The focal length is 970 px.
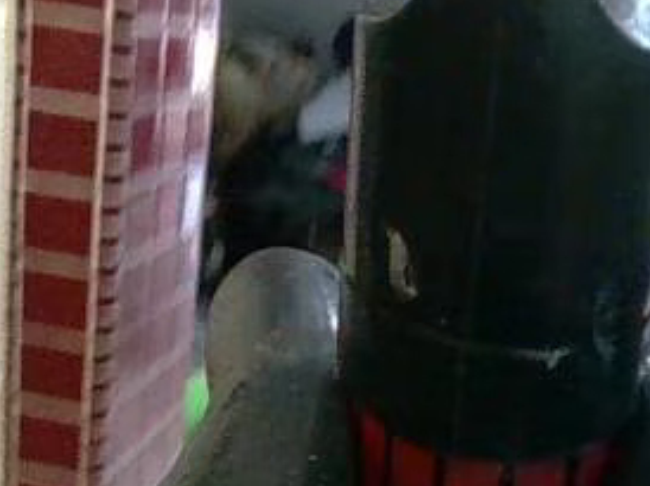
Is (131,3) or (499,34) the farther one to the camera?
(131,3)

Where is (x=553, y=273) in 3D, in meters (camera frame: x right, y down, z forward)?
(0.015, 0.002, 0.062)

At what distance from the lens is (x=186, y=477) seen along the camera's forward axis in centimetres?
6.5

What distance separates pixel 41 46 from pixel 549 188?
1.899 feet

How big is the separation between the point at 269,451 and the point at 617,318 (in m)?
0.025

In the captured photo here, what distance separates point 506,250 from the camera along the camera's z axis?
6.2cm

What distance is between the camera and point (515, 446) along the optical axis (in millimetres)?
68

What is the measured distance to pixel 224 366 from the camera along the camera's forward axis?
7.5 cm

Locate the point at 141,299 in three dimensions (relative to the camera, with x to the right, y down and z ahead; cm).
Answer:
(-12.5, 3.9, 66.4)

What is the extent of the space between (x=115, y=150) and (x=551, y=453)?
21.89 inches

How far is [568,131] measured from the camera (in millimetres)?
58

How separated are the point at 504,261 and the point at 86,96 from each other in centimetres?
56.2

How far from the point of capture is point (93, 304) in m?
0.621

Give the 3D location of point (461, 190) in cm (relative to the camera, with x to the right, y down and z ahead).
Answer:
(0.9, -0.3, 6.2)

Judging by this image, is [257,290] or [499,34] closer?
[499,34]

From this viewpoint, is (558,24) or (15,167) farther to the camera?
(15,167)

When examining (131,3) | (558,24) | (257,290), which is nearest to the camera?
(558,24)

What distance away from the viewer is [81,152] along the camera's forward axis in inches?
23.68

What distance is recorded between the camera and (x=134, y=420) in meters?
0.686

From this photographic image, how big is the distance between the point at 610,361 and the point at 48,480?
0.645 m

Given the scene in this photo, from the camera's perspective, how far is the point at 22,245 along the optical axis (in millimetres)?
627

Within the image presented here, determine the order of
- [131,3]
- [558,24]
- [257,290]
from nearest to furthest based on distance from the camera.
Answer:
[558,24], [257,290], [131,3]
